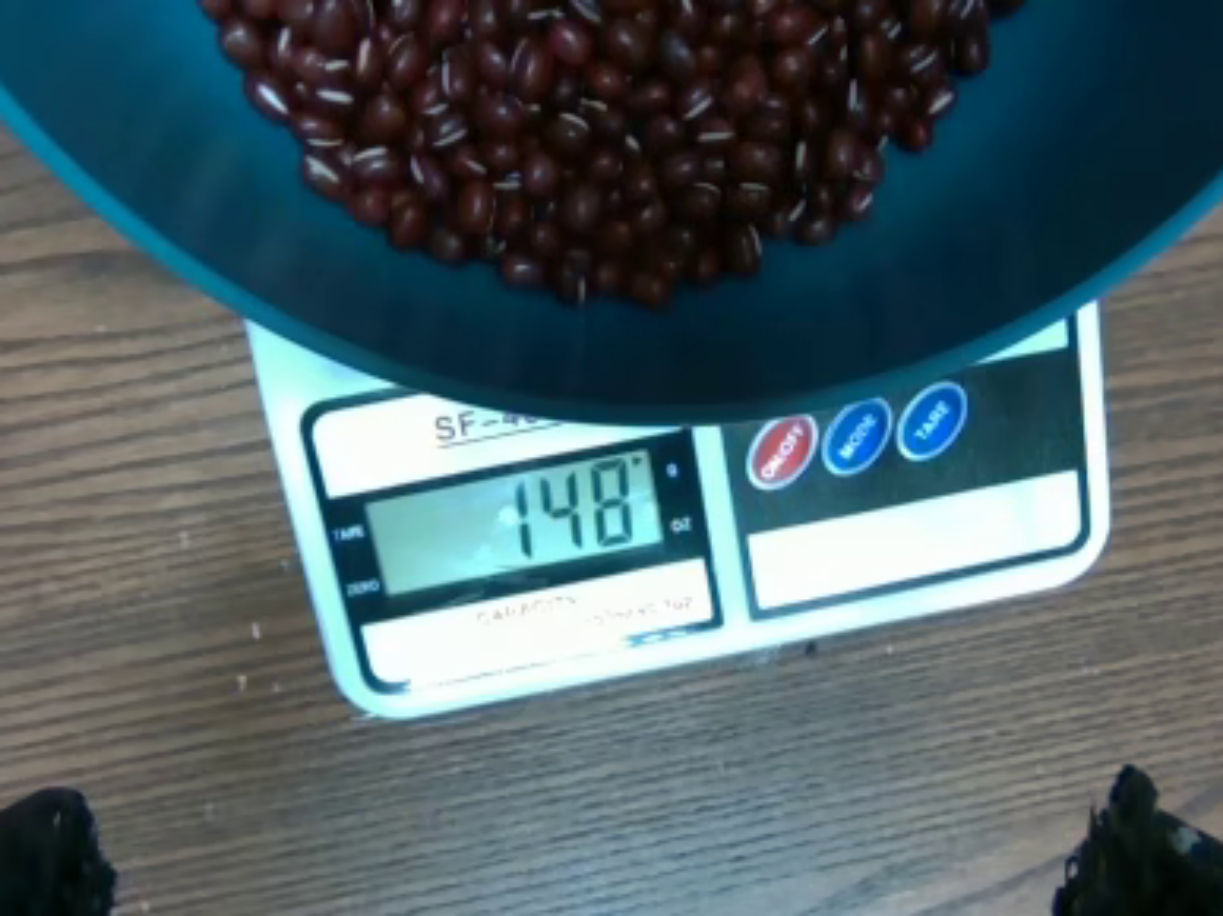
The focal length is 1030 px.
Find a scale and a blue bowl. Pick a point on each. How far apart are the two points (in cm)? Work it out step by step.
Scale: at (538, 554), depth ≈ 19.0 cm
Blue bowl: at (1180, 39), depth ≈ 12.4 cm
Gap in the image plane ≈ 10.7 cm
Depth gap = 19.0 − 12.4 = 6.6 cm
Straight-line distance = √(gap in the image plane² + depth gap²) = √(10.7² + 6.6²) = 12.6 cm
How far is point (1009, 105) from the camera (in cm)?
14.9
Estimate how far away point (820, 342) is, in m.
0.12
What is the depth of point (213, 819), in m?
0.21
